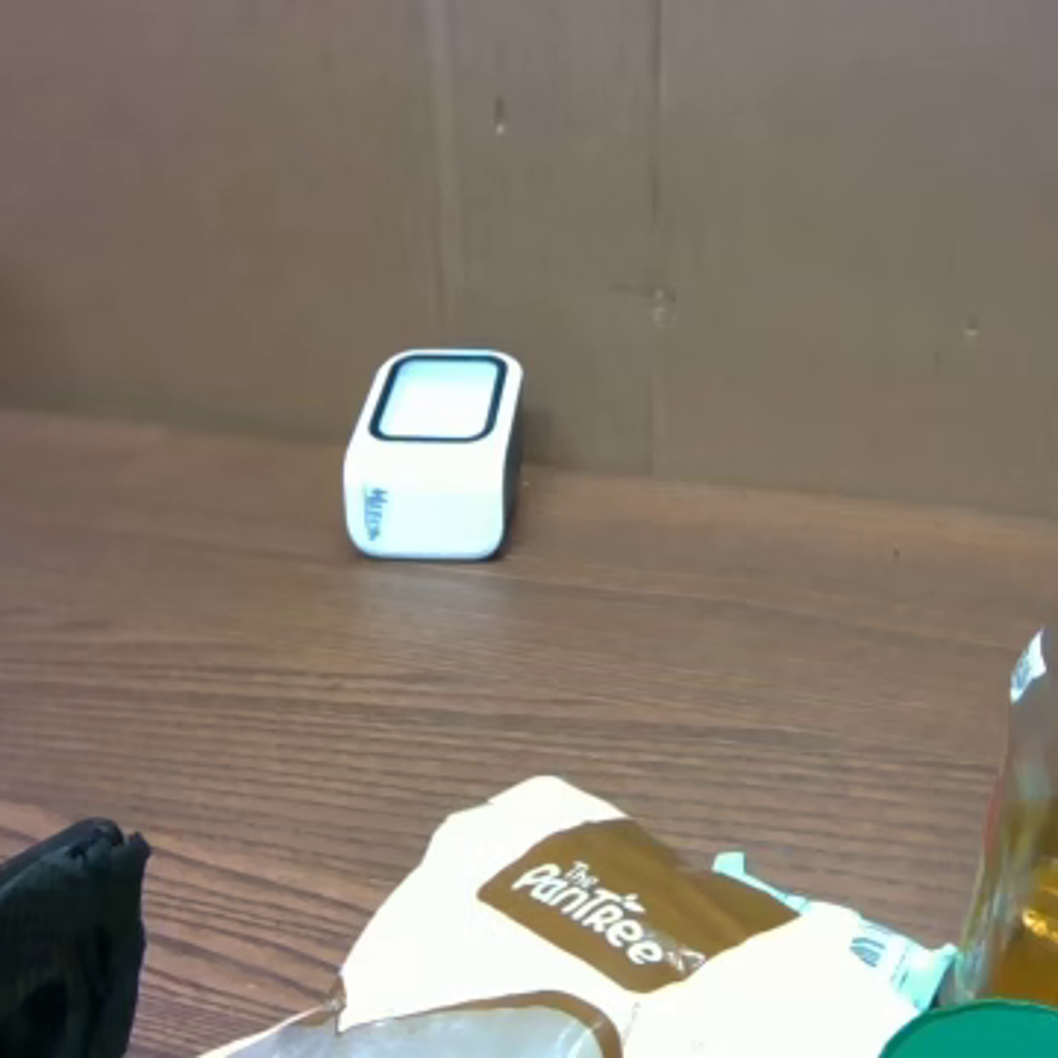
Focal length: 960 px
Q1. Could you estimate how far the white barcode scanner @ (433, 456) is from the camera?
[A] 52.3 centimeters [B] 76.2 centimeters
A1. [A] 52.3 centimeters

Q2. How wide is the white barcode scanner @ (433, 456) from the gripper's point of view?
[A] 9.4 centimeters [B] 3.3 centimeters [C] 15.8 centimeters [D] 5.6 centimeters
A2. [A] 9.4 centimeters

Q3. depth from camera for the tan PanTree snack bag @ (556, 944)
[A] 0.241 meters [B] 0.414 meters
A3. [A] 0.241 meters

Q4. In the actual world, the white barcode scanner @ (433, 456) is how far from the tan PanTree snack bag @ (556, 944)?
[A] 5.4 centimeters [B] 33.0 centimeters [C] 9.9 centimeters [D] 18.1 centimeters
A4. [B] 33.0 centimeters

